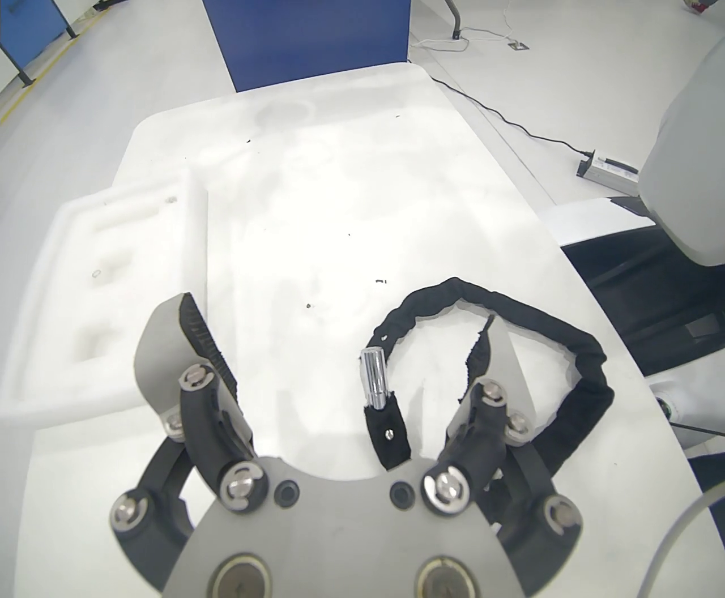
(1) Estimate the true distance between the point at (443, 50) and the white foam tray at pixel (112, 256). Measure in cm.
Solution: Straight-line distance, the point at (443, 50) to the white foam tray at pixel (112, 256): 254.8 centimeters.
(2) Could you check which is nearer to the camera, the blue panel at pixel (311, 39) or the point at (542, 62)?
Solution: In the comparison between the blue panel at pixel (311, 39) and the point at (542, 62), the closer to the camera is the blue panel at pixel (311, 39).
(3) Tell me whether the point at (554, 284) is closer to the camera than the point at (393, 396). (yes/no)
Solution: no
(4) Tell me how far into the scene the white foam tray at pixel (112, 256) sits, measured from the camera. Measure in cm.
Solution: In this image, the depth of the white foam tray at pixel (112, 256) is roughly 30.8 centimeters.
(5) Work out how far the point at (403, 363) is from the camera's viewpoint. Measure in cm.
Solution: The distance between the lens and the point at (403, 363) is 25.1 centimeters.
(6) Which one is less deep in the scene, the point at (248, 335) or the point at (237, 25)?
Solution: Comparing how far the point at (248, 335) and the point at (237, 25) are from the camera, the nearer is the point at (248, 335).
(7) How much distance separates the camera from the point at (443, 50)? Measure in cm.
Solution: The depth of the point at (443, 50) is 184.9 centimeters.
